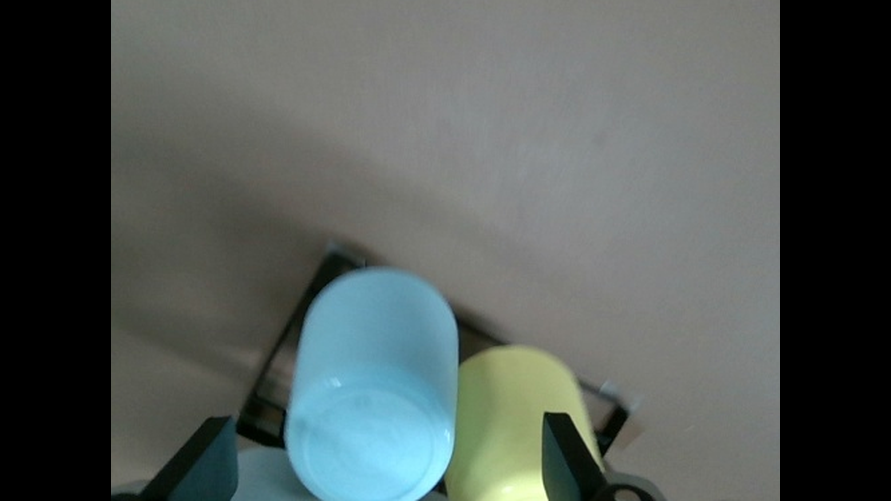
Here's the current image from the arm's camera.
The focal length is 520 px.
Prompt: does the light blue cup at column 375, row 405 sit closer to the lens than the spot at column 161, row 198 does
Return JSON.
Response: {"value": true}

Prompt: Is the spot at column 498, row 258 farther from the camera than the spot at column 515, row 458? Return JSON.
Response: {"value": true}

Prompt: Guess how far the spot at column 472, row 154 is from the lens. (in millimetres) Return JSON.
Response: {"value_mm": 319}

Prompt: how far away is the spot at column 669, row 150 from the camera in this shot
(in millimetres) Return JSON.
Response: {"value_mm": 334}

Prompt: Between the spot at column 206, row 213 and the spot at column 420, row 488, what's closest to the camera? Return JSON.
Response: {"value": "spot at column 420, row 488"}

